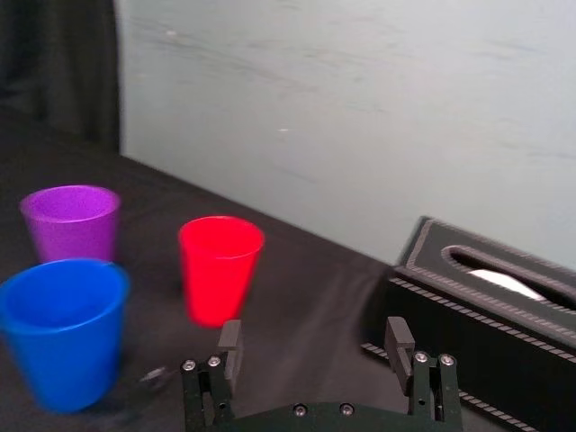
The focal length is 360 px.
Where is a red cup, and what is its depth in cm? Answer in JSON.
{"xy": [218, 267], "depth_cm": 26.5}
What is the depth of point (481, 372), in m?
0.269
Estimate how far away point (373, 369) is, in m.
0.304
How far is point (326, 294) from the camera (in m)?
0.382
